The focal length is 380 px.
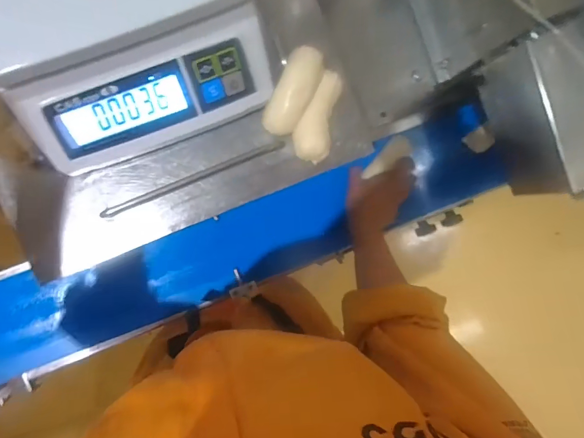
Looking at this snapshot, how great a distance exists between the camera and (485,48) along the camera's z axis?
62.6 centimetres

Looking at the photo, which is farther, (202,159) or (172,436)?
(202,159)

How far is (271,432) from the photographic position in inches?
8.01

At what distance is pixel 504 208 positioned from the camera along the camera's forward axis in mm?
1908

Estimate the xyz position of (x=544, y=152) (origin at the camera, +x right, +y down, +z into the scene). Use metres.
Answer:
(0.330, -0.087, 0.541)

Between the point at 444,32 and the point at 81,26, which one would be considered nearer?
the point at 81,26

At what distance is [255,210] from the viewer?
0.634 m

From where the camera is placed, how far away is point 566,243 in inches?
70.71

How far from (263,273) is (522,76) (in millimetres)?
455

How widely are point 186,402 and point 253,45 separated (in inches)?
12.87

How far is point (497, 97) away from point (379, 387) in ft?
1.608

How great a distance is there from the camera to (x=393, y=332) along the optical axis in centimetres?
40.4

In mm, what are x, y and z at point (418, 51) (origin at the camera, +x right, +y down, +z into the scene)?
(221, -298, 722)

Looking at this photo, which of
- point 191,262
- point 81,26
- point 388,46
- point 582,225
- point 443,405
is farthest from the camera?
point 582,225

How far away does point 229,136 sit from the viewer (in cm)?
42.1

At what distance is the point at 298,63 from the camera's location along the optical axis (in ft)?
1.355

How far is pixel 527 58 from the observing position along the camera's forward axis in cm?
51.0

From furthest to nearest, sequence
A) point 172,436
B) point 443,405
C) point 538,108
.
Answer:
point 538,108, point 443,405, point 172,436

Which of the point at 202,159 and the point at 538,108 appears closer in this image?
the point at 202,159

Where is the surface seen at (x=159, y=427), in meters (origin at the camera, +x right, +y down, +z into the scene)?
(-0.078, 0.121, 0.209)

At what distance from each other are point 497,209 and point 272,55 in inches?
71.81

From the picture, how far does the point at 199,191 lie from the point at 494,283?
210.3 cm

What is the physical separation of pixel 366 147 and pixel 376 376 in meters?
0.282
